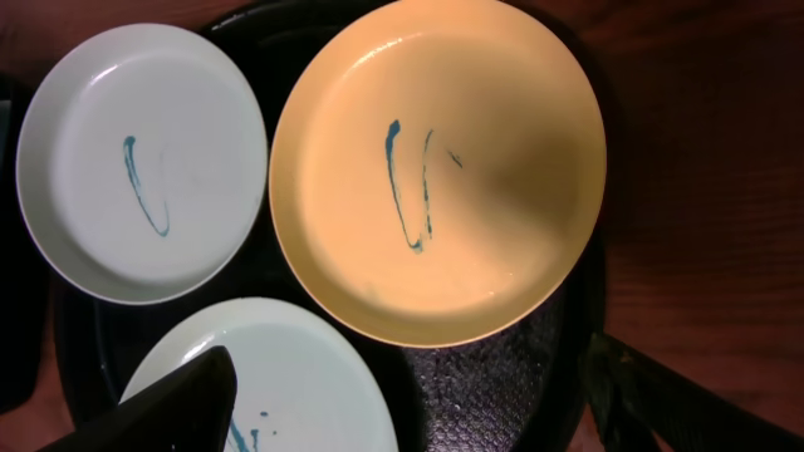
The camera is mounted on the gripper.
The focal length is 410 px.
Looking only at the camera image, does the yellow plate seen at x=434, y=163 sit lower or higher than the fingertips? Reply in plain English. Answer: The yellow plate seen at x=434, y=163 is higher in the camera image.
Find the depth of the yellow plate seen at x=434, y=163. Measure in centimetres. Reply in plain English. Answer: Depth: 22.8 centimeters.
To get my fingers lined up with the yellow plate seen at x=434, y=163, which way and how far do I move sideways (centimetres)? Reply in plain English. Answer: Probably 1.9 centimeters to the right.
